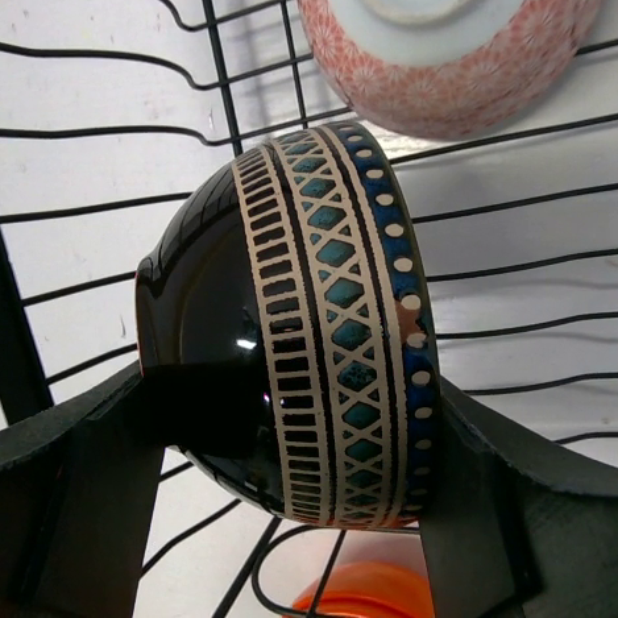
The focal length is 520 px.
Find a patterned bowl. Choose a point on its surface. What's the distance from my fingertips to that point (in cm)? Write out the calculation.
Where the fingertips would meet: at (291, 366), depth ≈ 14.9 cm
Patterned bowl: at (282, 291), depth ≈ 9.8 cm
Forward = object depth - fingertip depth = 9.8 - 14.9 = -5.1 cm
Right of the fingertips ≈ 0.0 cm
Down from the fingertips ≈ -2.0 cm
Total distance = √(forward² + right² + down²) = √((-5.1)² + 0.0² + (-2.0)²) = 5.5 cm
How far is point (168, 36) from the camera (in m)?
0.272
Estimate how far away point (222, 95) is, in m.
0.249
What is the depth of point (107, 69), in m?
0.290
